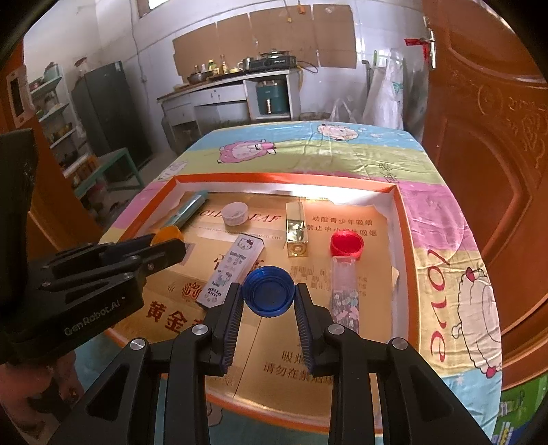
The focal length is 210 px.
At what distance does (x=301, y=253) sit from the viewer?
0.184m

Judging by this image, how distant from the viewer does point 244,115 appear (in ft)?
5.537

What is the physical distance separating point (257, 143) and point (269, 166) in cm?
11.3

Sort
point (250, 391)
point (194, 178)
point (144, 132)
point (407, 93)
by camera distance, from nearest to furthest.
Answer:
point (250, 391) < point (194, 178) < point (407, 93) < point (144, 132)

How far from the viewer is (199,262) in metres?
0.200

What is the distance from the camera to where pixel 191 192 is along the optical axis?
0.295 metres

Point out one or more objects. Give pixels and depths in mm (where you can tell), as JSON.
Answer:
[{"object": "Hello Kitty case", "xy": [233, 270], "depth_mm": 175}, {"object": "cartoon cloth", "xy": [308, 150], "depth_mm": 343}, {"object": "blue cap", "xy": [269, 291], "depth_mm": 119}, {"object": "clear patterned tube", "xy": [344, 291]}]

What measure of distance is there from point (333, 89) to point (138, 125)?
2.291m

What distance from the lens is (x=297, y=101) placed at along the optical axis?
4.856 ft

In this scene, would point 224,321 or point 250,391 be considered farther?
point 250,391

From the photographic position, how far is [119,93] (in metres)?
1.570

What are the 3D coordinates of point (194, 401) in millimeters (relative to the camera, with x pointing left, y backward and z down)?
(21, -42, 46)

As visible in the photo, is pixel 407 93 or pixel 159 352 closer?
pixel 159 352

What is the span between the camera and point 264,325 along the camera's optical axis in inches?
5.98

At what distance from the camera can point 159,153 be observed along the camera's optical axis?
239.1 centimetres

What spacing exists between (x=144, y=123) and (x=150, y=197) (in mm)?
2726

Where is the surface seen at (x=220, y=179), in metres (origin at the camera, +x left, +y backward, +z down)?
(0.066, -0.268, -0.072)

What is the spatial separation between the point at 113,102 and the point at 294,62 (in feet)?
6.586
